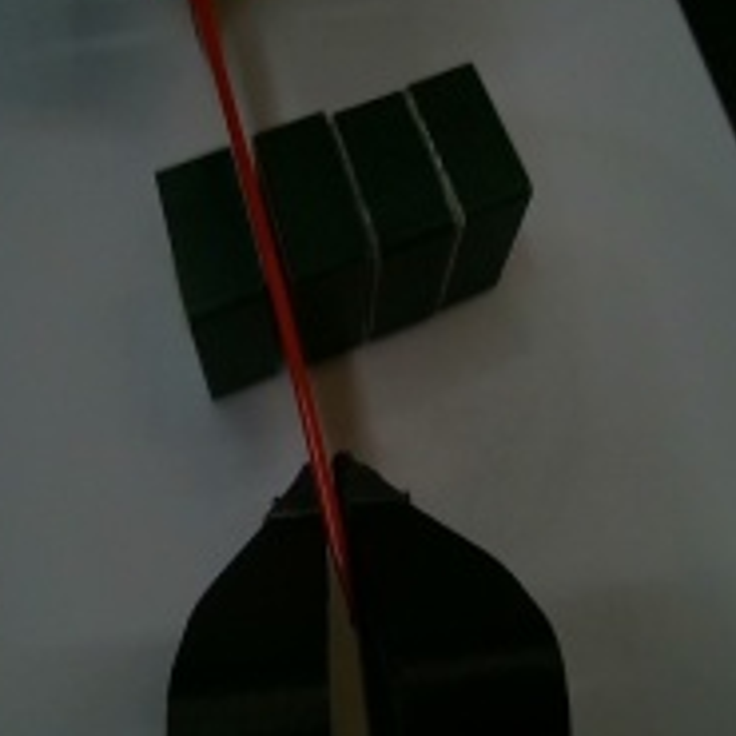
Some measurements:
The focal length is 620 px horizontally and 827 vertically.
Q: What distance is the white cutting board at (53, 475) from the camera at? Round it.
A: around 16 cm
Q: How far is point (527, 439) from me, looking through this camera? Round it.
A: around 18 cm
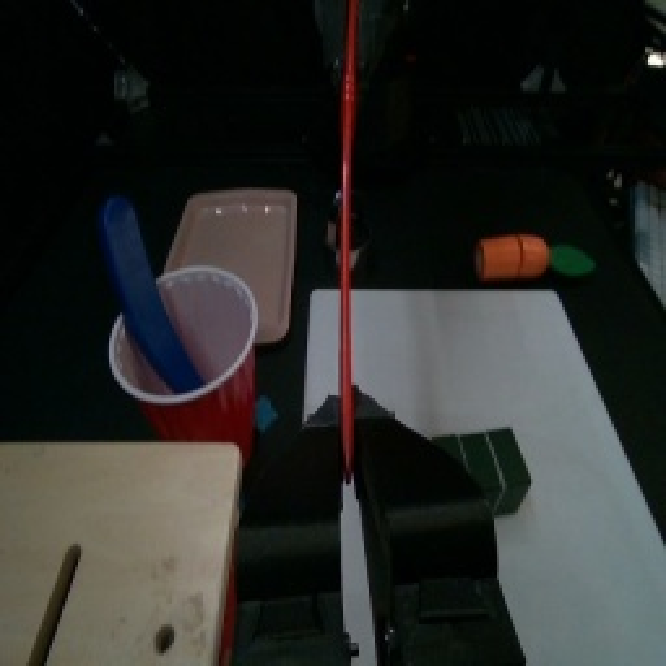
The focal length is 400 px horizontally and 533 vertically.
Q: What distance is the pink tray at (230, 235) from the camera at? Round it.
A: around 53 cm
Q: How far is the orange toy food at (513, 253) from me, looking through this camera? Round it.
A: around 46 cm
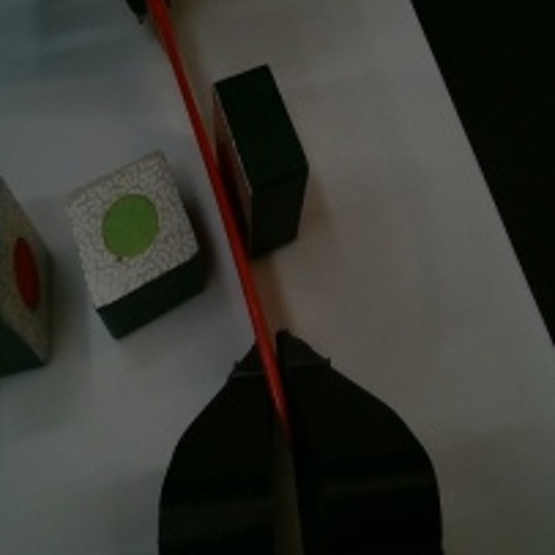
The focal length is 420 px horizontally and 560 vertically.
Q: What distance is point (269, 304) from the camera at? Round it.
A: around 14 cm
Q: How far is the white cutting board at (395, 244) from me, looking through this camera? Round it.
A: around 15 cm
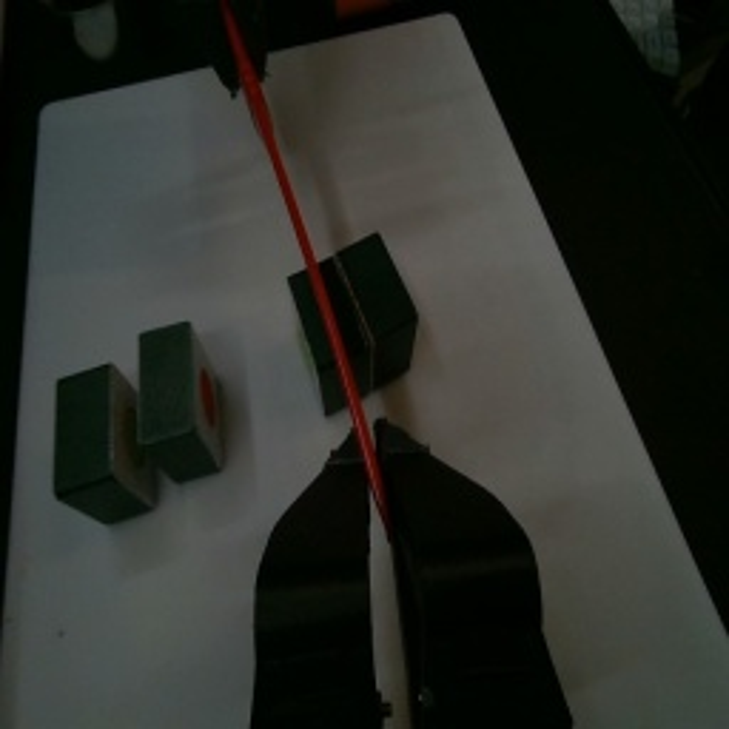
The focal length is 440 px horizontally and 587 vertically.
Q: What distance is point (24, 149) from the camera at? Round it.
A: around 26 cm
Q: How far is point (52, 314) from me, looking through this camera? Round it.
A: around 22 cm
